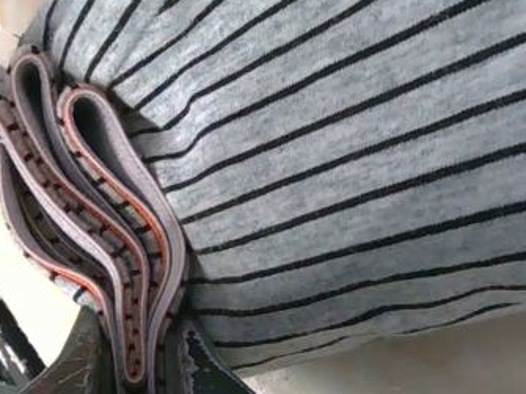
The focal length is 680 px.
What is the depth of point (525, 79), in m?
0.09
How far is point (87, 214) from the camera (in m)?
0.13
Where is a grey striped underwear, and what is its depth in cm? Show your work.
Location: (94, 226)
Endpoints: (23, 250), (150, 174)
Apparent span = √((150 - 23)² + (250 - 174)²) = 148 px
Real span ≈ 2.9 cm
Depth = focal length × real span / apparent span = 680 × 2.9 / 148 = 13.3 cm
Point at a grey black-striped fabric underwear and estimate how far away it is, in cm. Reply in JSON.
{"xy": [459, 52], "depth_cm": 9.2}
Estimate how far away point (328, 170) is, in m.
0.11
